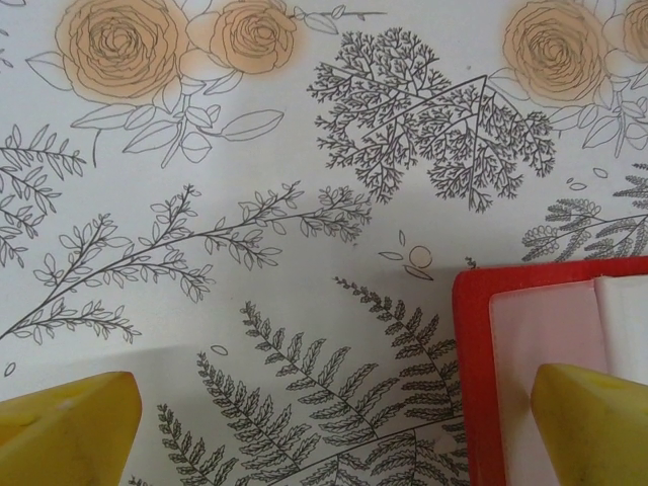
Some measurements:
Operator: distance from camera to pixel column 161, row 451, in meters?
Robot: Approximately 0.112 m.
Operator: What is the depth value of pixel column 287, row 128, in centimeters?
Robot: Roughly 12.7 cm from the viewpoint.
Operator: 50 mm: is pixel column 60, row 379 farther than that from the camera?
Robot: Yes.
